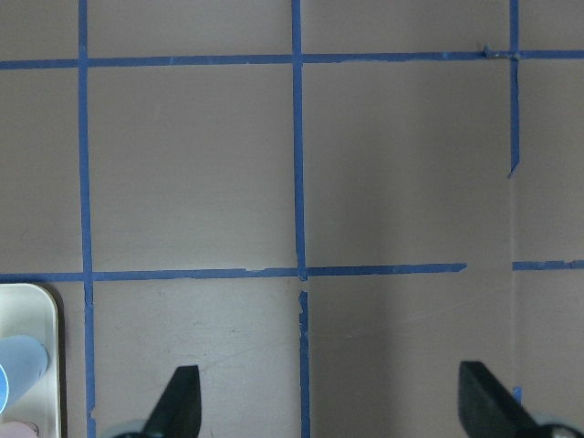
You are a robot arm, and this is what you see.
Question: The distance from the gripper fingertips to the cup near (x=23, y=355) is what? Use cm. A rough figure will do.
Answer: 40

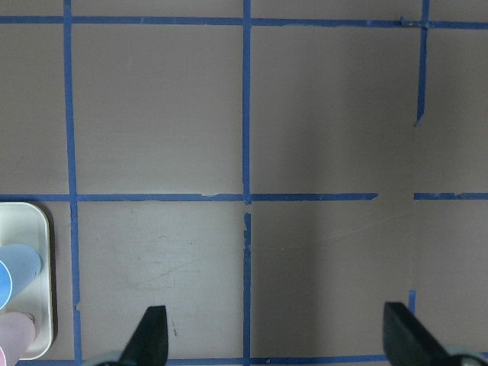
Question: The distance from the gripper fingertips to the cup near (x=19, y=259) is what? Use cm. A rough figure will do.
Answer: 41

